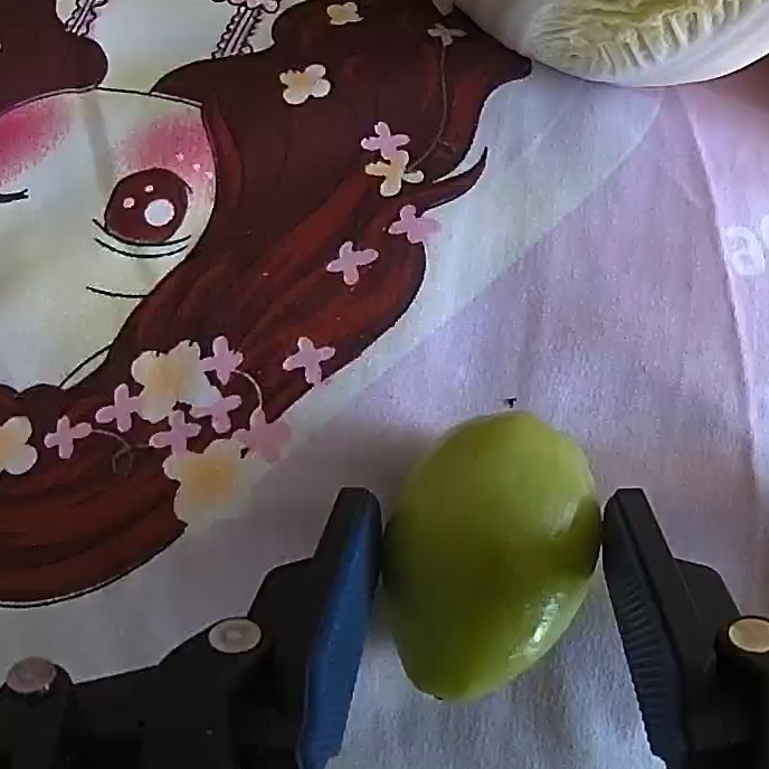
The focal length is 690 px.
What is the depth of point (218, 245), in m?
0.141
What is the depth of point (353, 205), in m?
0.153
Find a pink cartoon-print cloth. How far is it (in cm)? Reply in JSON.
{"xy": [69, 197], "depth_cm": 13.5}
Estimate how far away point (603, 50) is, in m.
0.159
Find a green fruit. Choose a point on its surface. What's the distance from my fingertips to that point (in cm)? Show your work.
Where the fingertips would meet: at (484, 511), depth: about 13.1 cm
Green fruit: at (491, 544), depth: about 10.7 cm
Ahead = object depth - fingertip depth = 10.7 - 13.1 = -2.4 cm
Right of the fingertips: about 0.1 cm
Down from the fingertips: about -0.1 cm
Distance = sqrt(ahead^2 + right^2 + down^2) = sqrt((-2.4)^2 + 0.1^2 + (-0.1)^2) = 2.4 cm
